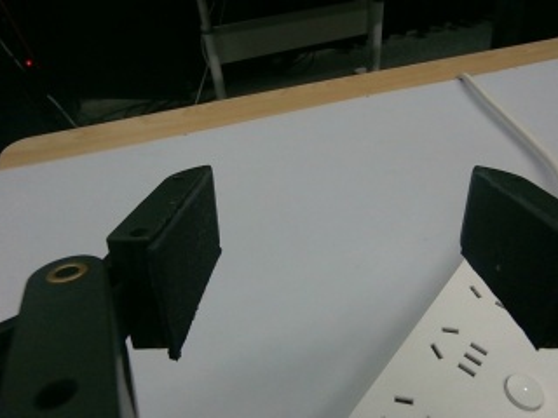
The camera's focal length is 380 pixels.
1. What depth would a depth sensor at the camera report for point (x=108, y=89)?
1788 mm
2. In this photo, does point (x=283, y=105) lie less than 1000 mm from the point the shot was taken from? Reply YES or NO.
YES
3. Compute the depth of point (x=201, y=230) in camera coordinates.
97 mm
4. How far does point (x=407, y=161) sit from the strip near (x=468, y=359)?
198 mm
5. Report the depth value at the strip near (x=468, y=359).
162 mm
